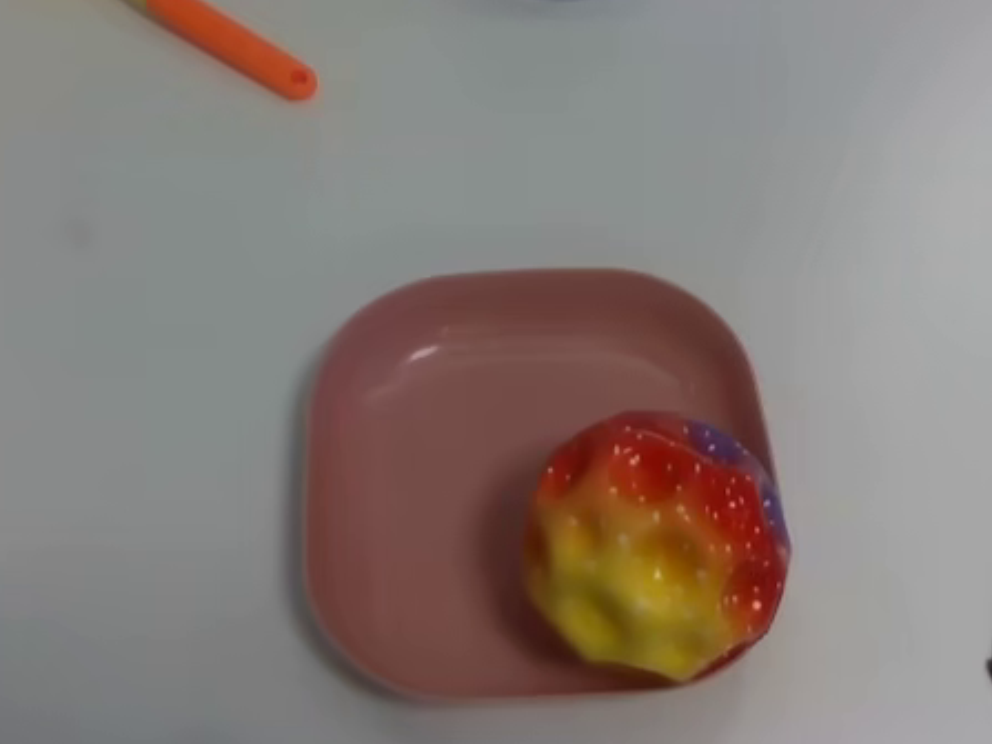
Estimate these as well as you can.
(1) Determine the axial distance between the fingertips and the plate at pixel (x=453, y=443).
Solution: 25.0 centimetres
